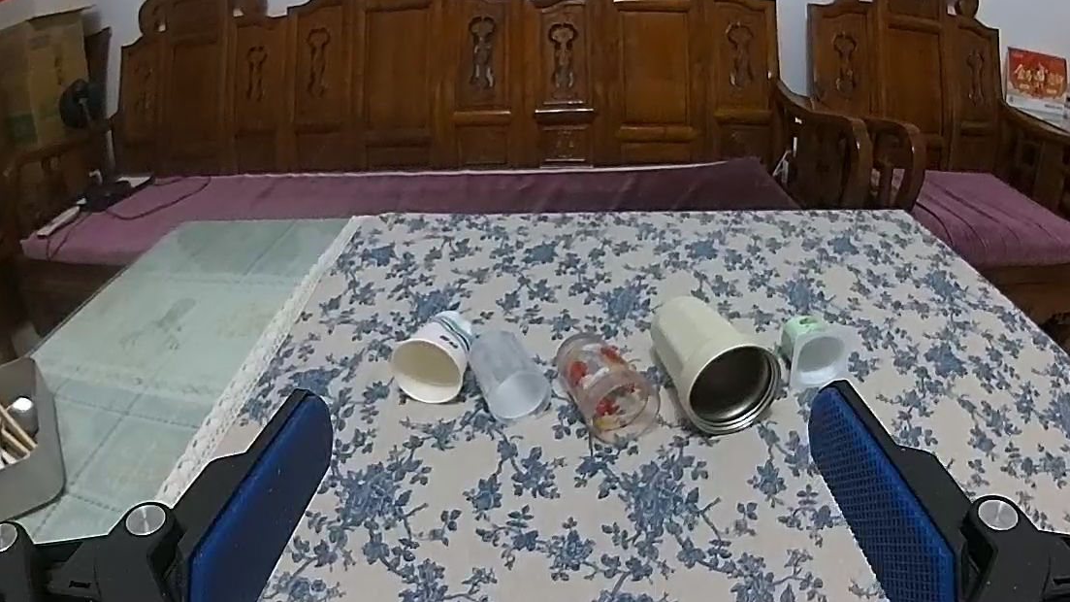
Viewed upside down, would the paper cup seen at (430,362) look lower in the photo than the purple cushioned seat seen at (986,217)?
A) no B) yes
A

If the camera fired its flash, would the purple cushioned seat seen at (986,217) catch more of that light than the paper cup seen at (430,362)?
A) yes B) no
B

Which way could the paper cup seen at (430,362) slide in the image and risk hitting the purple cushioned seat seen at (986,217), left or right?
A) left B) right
B

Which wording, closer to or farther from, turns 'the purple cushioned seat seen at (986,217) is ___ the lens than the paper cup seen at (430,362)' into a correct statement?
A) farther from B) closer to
A

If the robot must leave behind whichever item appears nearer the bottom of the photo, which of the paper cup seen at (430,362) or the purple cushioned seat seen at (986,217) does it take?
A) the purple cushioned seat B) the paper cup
A

